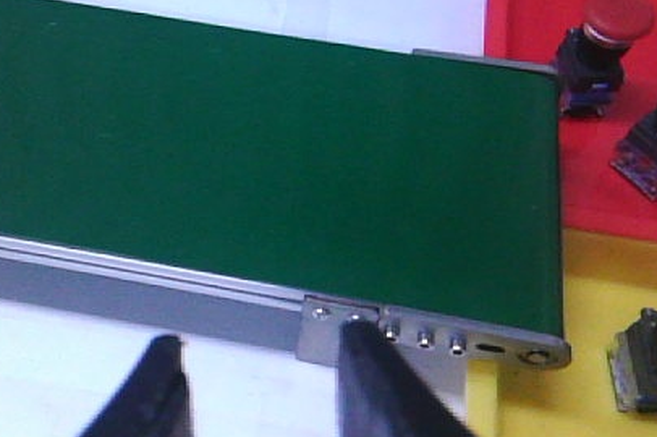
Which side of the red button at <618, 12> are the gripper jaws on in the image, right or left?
Left.
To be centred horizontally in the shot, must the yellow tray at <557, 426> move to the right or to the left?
Left.
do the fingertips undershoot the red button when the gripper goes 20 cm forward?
Yes.
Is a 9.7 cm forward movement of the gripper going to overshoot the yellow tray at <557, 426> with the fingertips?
No.
